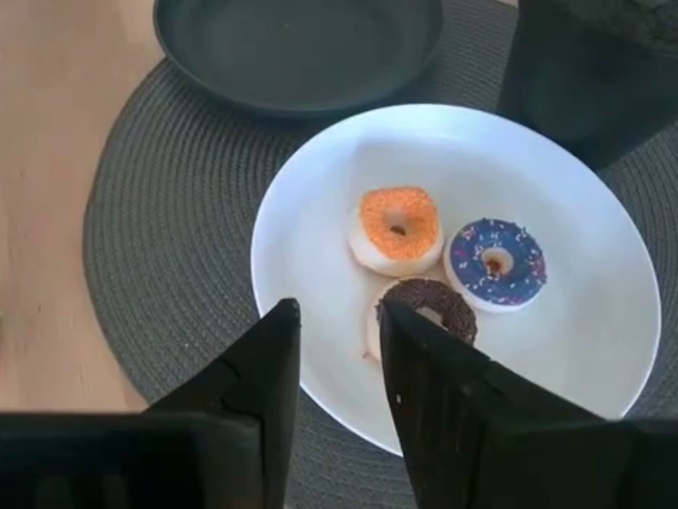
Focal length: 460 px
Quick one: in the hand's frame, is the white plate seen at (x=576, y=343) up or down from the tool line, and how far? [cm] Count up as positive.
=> -6
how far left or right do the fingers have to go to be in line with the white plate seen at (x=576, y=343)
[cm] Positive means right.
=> 12
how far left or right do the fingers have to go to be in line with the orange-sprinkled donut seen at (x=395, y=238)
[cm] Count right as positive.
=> 4
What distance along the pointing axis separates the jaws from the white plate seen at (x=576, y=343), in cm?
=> 10
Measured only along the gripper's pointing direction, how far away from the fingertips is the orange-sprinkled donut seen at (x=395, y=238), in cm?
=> 12
